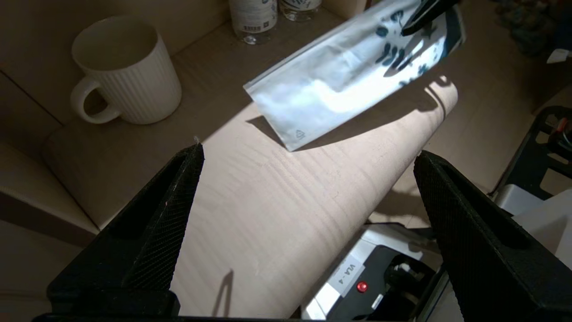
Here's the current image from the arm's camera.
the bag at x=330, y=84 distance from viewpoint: 12.5 inches
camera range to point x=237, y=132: 14.6 inches
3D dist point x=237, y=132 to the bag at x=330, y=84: 5.1 inches
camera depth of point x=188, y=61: 16.8 inches
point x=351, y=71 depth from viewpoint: 12.3 inches
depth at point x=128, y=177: 13.3 inches
